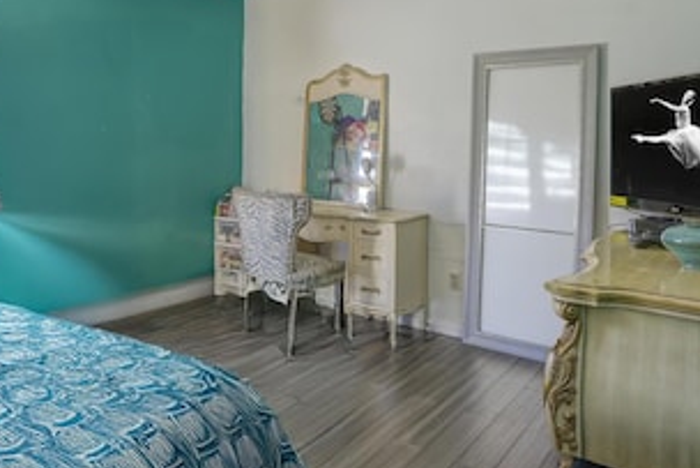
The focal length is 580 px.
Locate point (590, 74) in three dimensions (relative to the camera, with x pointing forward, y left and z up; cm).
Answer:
(354, -136, 95)

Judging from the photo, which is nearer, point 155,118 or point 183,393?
point 183,393

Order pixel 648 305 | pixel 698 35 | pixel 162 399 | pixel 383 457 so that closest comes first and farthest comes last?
1. pixel 162 399
2. pixel 648 305
3. pixel 383 457
4. pixel 698 35

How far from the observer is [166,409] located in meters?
1.62

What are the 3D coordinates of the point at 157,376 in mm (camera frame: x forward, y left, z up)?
(1778, 595, -422)

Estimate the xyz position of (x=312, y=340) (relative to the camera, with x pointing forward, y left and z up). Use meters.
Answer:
(3.99, 0.29, -0.67)

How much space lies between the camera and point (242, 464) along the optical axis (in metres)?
1.74

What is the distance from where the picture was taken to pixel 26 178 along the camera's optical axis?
3.30 m

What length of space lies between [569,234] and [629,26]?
1.23m

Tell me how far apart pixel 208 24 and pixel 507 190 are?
261 centimetres

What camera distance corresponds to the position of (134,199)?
4.02 meters

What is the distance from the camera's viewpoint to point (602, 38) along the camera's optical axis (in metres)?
3.50

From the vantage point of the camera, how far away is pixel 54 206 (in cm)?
349

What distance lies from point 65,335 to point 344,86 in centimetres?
294

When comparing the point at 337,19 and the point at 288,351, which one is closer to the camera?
the point at 288,351

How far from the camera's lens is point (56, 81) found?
3.38 meters

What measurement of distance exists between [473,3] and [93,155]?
2740 mm

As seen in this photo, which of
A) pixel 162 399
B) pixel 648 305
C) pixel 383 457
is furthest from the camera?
pixel 383 457

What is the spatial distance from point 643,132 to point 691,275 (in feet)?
2.85

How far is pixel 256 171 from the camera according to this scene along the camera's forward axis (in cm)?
494

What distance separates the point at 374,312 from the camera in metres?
4.02

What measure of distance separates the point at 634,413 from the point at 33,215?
10.4ft

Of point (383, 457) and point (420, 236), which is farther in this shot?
point (420, 236)
